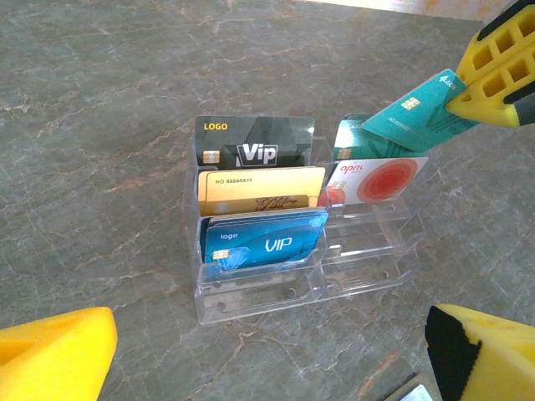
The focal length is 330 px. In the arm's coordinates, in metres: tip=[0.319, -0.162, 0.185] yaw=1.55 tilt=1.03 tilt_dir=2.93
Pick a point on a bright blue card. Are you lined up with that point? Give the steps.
Bright blue card: at (259, 242)
Spot straight below the gripper: (196, 370)
Offset right in the image ≈ 0.029 m
Offset up in the image ≈ 0.079 m
Image right, in the arm's axes = (cos(yaw), sin(yaw)) = (cos(1.55), sin(1.55)) = (0.021, 1.000)
Image up, in the arm's axes = (-sin(yaw), cos(yaw)) = (-1.000, 0.021)
Move = offset right · image right + offset up · image up = 0.029 · (0.021, 1.000) + 0.079 · (-1.000, 0.021) = (-0.078, 0.031) m
Target = tip + move = (0.319, -0.162) + (-0.078, 0.031) = (0.241, -0.131) m
Length of the move = √((-0.078)² + 0.031²) = 0.084 m
Lined up (within 0.02 m)? 0.084 ≥ 0.02, so no
